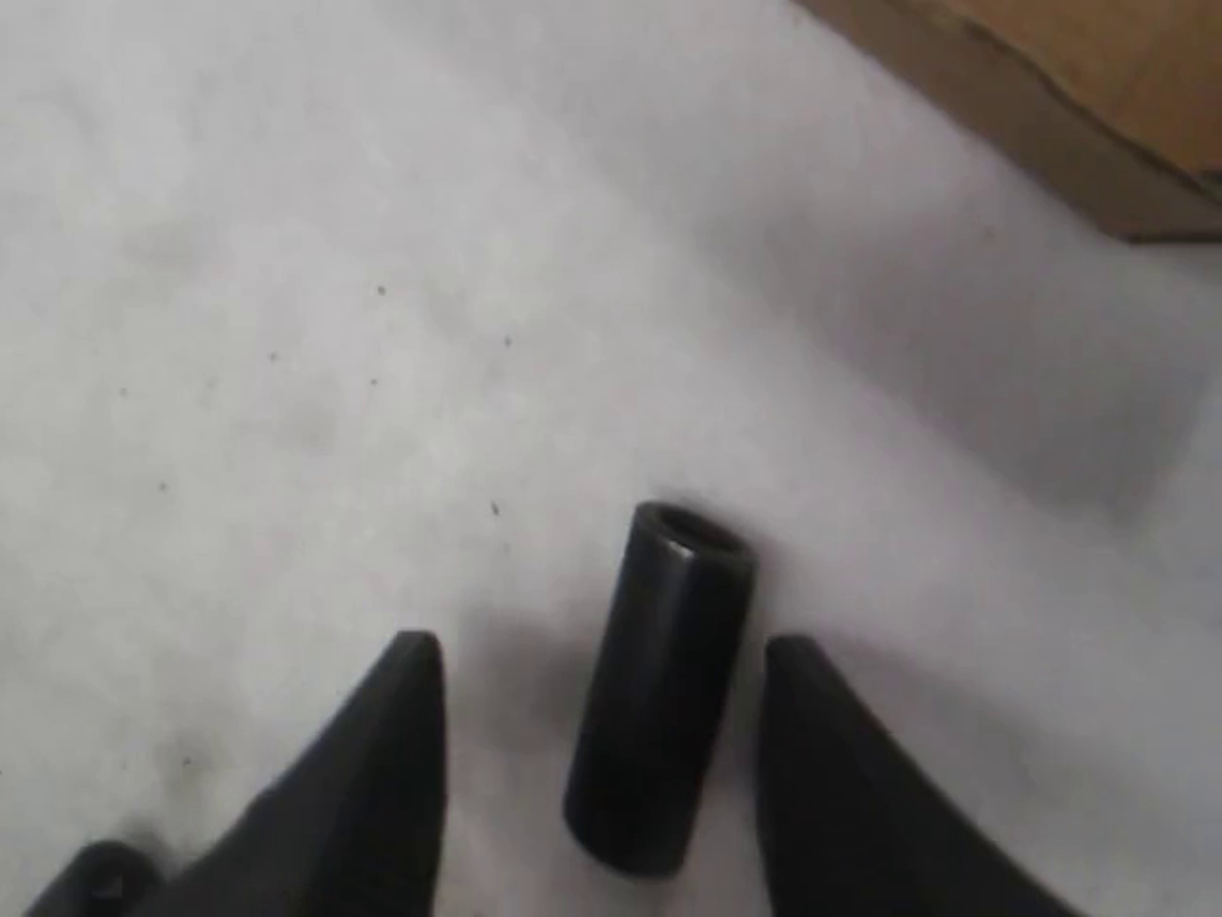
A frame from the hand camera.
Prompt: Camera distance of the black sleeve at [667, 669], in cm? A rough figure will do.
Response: Approx. 11 centimetres

